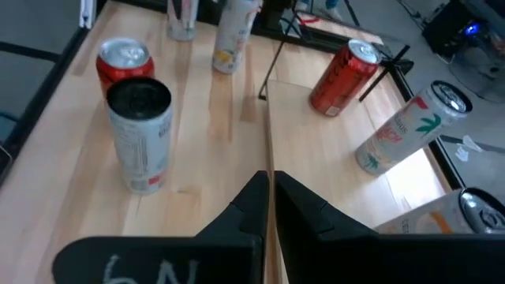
Question: How far is the red can near (351, 69) from where the picture was taken?
Answer: around 0.371 m

Question: For a 0.03 m opening, is the red can near (351, 69) narrow enough? Return a boolean.
Answer: false

Question: What is the length of the red can near (351, 69) at its widest or tallest, whichever is longer?
Answer: around 0.128 m

